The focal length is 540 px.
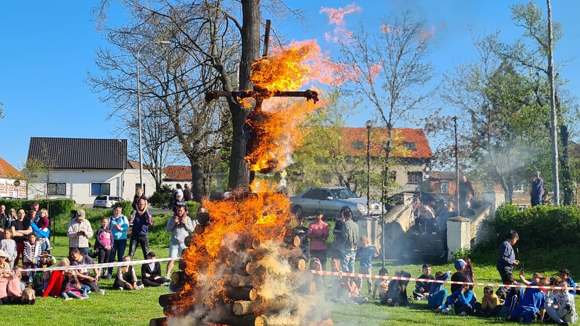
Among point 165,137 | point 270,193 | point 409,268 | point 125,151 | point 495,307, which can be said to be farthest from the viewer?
point 125,151

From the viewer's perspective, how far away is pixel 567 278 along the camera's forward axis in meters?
10.8

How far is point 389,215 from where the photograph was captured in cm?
1997

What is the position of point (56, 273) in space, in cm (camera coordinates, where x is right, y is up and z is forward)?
(-492, -234, 1141)

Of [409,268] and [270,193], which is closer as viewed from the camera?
[270,193]

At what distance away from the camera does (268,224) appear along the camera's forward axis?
697cm

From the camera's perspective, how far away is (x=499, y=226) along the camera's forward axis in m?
19.1

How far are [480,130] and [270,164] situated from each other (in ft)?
93.1

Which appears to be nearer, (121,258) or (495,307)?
(495,307)

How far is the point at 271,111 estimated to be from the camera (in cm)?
738

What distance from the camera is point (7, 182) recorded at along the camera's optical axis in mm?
53906

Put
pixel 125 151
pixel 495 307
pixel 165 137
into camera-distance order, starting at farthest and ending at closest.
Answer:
1. pixel 125 151
2. pixel 165 137
3. pixel 495 307

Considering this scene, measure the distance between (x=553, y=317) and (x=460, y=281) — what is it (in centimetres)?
191

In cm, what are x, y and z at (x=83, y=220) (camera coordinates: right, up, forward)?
(-513, -142, 1345)

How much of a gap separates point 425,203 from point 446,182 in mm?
13263

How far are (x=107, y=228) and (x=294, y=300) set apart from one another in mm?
7832

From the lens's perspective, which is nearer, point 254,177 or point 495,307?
point 254,177

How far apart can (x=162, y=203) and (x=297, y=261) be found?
3274 cm

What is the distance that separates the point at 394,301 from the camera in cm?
1191

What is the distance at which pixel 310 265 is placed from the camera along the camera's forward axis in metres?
11.7

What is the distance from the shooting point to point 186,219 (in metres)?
13.6

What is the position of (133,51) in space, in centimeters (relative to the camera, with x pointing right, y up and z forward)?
(-507, 362, 1756)

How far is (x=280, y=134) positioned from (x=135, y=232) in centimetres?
747
